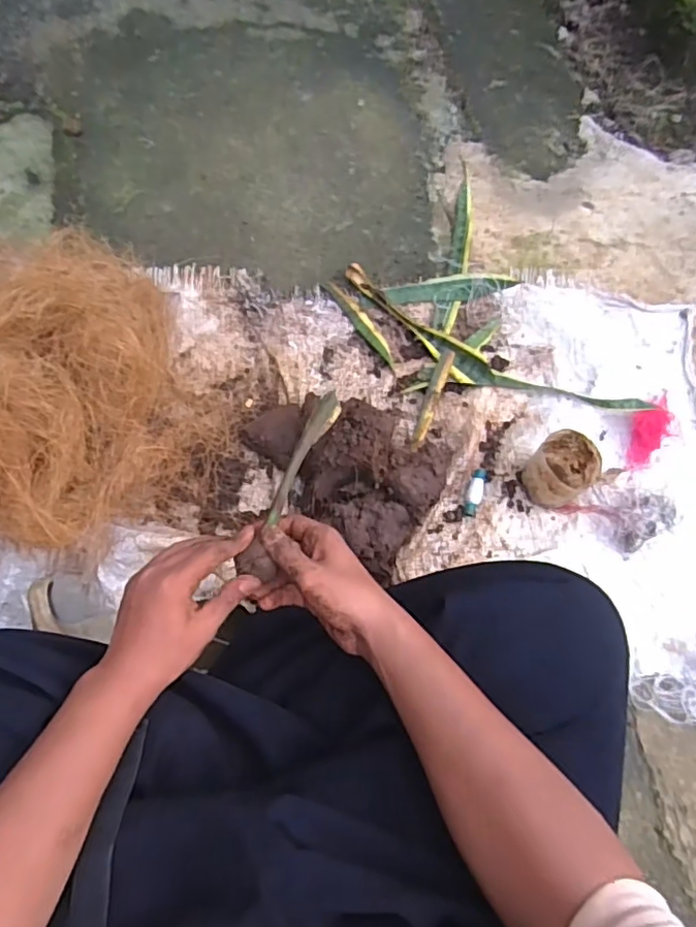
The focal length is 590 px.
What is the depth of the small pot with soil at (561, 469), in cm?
68.9
